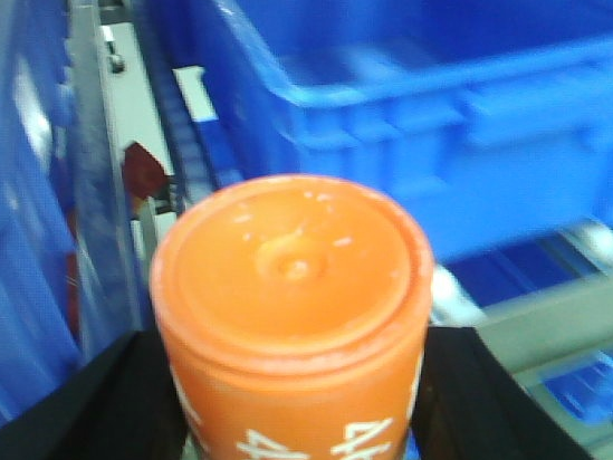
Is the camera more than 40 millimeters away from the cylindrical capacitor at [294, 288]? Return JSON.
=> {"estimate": true}
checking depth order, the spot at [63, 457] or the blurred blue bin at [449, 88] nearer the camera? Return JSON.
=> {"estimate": "spot at [63, 457]"}
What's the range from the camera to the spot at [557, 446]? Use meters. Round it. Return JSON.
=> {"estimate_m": 0.08}
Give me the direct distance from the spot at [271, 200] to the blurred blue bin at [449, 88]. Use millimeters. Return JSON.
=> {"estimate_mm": 256}
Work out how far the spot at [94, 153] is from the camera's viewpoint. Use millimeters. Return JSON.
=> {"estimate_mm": 502}
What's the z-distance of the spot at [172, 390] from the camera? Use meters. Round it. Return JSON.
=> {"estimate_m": 0.10}
